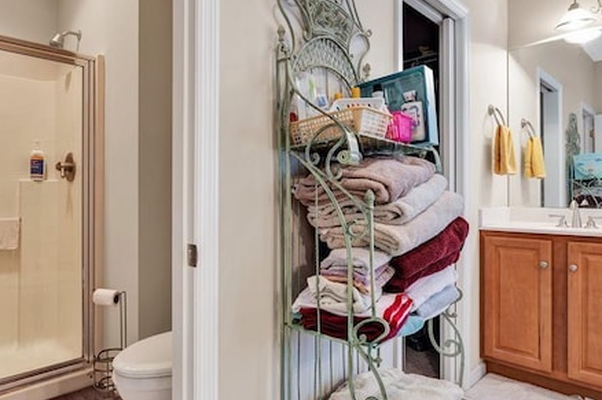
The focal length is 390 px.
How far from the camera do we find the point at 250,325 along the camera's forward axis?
1103 mm

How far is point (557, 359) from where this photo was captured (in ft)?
7.68

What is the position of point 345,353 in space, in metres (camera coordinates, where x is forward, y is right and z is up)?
(1.44, 0.15, -0.55)

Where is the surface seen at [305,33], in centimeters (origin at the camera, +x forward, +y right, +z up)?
(128, 1, 54)

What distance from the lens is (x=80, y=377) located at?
6.94 feet

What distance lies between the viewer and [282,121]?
3.88 feet

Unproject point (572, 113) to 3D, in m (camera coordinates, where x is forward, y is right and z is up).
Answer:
(2.78, 1.70, 0.56)

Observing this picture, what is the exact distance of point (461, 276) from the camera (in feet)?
7.74

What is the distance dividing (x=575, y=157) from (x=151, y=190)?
8.61 ft

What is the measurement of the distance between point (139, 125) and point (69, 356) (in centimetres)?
145

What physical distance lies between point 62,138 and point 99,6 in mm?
858

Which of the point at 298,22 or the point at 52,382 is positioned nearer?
the point at 298,22

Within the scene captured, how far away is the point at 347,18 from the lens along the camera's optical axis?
1.45 m

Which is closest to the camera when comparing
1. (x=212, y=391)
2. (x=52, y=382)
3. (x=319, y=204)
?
(x=212, y=391)

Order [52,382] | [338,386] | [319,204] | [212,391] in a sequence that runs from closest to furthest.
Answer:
1. [212,391]
2. [319,204]
3. [338,386]
4. [52,382]

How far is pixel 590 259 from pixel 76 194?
2883 mm

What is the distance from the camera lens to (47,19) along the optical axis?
273cm

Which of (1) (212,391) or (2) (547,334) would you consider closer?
(1) (212,391)

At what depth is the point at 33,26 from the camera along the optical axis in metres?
2.65

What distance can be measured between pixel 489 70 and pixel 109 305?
270cm

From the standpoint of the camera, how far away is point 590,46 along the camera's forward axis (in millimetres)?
2695

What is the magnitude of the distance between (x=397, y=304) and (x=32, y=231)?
2.38 meters

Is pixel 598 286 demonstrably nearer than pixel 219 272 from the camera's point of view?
No
